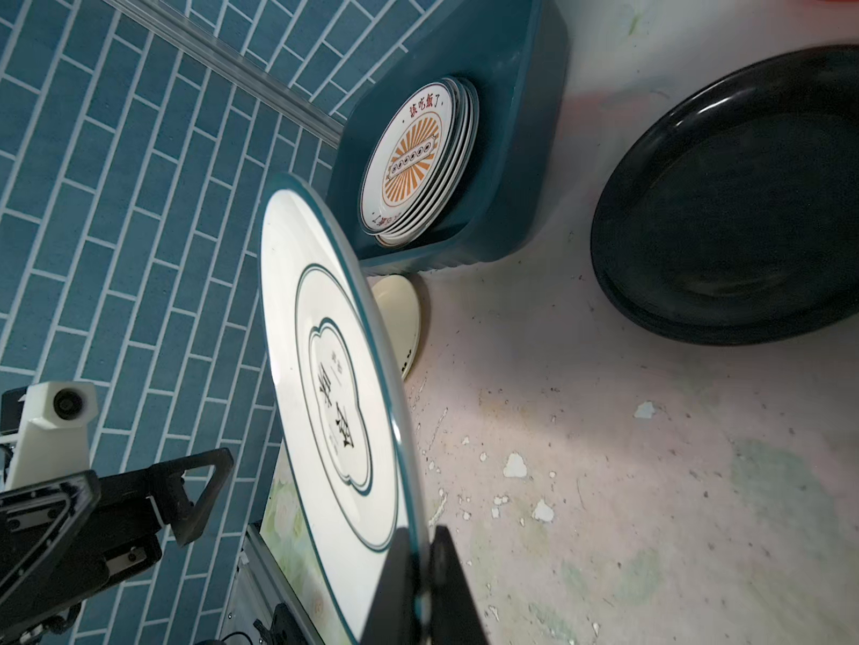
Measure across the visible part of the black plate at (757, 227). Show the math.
True size ≈ 14.9 cm
Edge pixels: (757, 63), (757, 342)
Size in the image = 342 − 63 = 279 px
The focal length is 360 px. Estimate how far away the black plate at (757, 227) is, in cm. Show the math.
Distance from the camera = focal length × true size ÷ size in the image = 360 × 14.9 ÷ 279 = 19.2 cm
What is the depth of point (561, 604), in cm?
23.3
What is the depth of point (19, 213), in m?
0.486
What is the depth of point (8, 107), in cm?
47.8
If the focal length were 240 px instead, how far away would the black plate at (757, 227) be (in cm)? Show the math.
Distance from the camera = focal length × true size ÷ size in the image = 240 × 14.9 ÷ 279 = 12.8 cm
